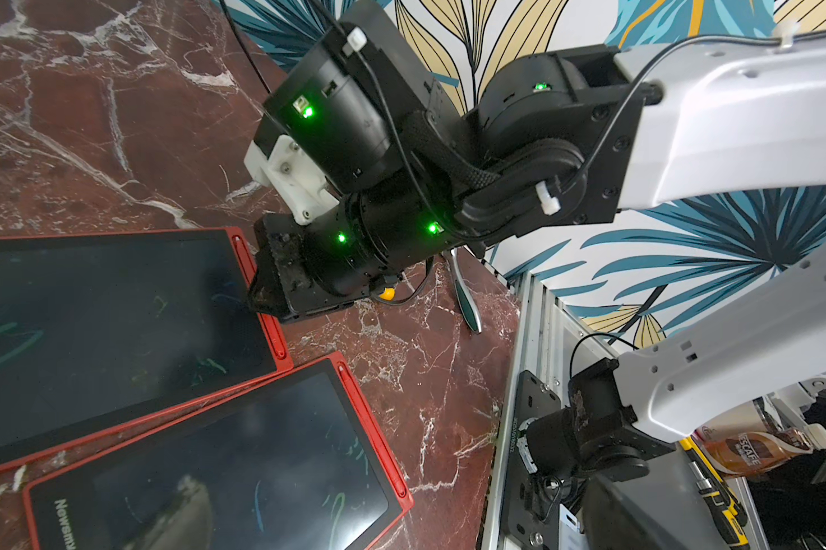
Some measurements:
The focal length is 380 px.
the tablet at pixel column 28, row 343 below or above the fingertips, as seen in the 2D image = above
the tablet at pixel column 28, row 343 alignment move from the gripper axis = 23.1 cm to the left and 5.2 cm down
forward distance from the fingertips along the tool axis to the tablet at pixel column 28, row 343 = 13.2 cm
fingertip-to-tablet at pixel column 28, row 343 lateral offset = 23.1 cm to the left
